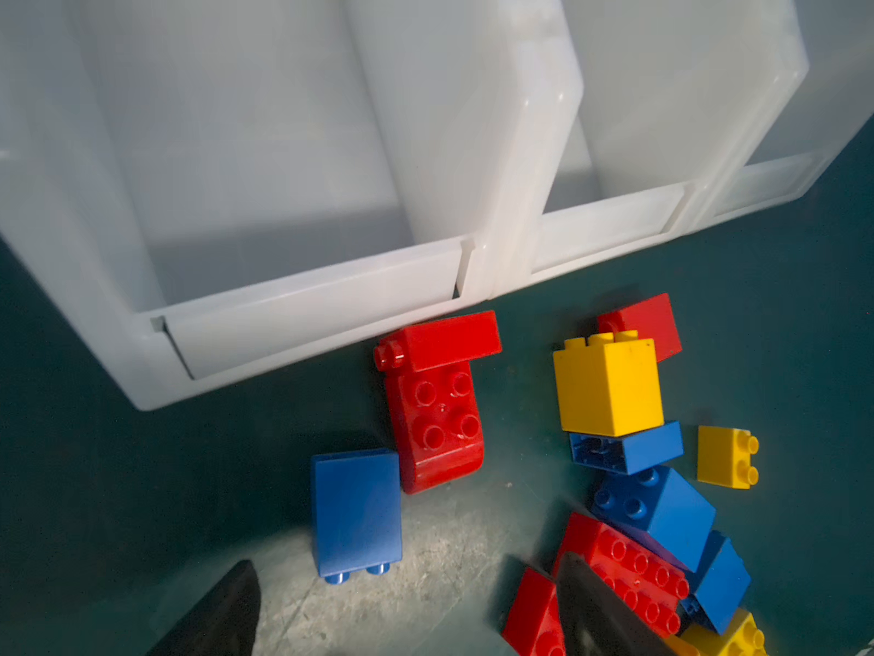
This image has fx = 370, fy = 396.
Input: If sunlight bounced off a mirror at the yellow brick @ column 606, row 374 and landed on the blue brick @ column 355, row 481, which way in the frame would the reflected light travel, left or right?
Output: left
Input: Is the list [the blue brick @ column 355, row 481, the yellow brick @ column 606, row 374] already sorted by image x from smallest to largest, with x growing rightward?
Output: yes
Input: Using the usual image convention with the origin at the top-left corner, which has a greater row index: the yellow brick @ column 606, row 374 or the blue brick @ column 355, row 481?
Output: the blue brick
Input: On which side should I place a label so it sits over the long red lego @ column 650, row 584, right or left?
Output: right
